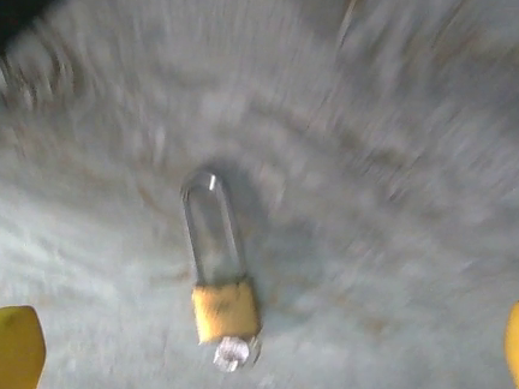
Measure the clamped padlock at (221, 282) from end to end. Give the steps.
Actual span ≈ 10.2 cm
Opposite edges: (202, 169), (236, 369)
Span in the image = √((236 - 202)² + (369 - 169)²) = 203 px
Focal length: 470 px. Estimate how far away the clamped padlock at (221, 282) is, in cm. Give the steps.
Distance = focal length · actual span / span in the image = 470 · 10.2 / 203 = 23.6 cm
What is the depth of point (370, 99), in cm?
21.7
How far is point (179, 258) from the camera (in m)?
0.238
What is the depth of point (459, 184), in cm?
21.2
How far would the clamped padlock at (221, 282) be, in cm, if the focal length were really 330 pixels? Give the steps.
Distance = focal length · actual span / span in the image = 330 · 10.2 / 203 = 16.6 cm
